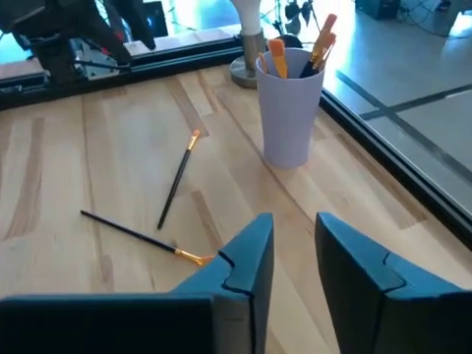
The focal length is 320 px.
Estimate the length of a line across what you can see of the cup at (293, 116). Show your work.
Actual size ≈ 14.3 cm
Edge pixels: (287, 48), (298, 166)
Size in pixels = √((298 - 287)² + (166 - 48)²) = 119 px
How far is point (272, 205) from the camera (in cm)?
37.2
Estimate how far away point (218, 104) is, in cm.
52.4
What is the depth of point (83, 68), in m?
0.545
